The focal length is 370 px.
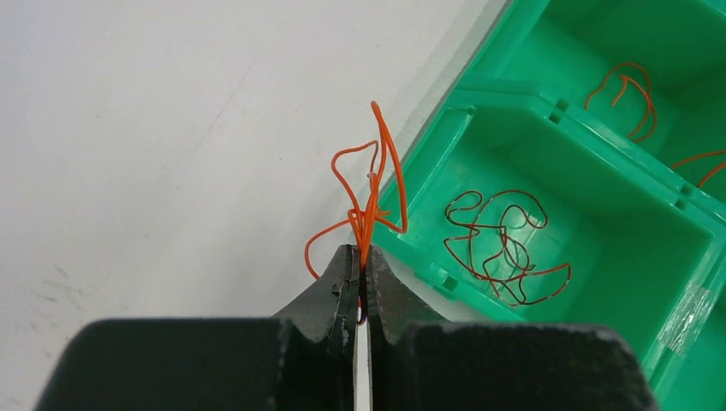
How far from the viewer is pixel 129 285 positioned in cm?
26.5

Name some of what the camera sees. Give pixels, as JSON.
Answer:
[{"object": "orange cable", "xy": [377, 183]}]

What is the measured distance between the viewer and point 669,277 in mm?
217

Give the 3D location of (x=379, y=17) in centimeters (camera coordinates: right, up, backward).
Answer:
(0.9, 15.1, -29.2)

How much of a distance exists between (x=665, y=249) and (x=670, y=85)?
14.1cm

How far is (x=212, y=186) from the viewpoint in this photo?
0.274 meters

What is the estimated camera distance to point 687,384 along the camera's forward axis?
28.0 cm

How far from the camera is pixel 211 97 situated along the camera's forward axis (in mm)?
279

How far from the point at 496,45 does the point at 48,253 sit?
351 millimetres

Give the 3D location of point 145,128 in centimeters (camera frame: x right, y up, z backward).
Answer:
(-16.6, 6.0, -27.4)

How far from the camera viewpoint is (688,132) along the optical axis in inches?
10.87

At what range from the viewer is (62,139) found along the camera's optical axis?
0.887 feet

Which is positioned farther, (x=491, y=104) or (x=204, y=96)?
(x=204, y=96)

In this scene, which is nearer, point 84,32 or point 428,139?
point 428,139

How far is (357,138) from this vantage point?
0.928 ft

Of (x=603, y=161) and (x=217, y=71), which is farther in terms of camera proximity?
(x=217, y=71)

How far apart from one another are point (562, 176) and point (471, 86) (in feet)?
0.283

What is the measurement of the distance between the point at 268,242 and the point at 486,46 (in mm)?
210
